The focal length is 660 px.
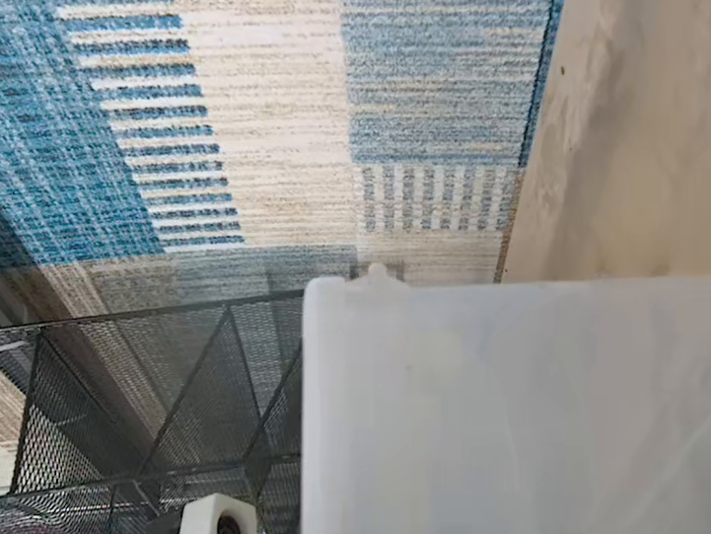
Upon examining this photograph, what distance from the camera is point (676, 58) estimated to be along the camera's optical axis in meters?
0.20

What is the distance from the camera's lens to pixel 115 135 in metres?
0.44

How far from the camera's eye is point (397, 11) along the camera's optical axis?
36.8 cm

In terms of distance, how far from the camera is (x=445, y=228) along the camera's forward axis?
516mm

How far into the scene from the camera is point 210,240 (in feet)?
1.75

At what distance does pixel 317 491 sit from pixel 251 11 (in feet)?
1.00

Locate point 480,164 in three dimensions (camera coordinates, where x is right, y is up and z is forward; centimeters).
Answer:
(8.9, 6.7, 45.9)

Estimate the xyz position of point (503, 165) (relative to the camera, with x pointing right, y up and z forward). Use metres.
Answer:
(0.105, 0.066, 0.460)

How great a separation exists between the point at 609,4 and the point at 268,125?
0.24 metres

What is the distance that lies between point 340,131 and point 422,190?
7.9 cm

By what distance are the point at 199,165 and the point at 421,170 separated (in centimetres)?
15.4

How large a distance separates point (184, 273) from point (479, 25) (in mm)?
314

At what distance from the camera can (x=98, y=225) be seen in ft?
1.68

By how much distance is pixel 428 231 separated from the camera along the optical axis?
1.705 ft

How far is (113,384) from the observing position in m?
0.69

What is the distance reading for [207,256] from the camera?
0.55m

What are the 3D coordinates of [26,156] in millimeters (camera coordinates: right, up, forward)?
(-214, 68, 453)
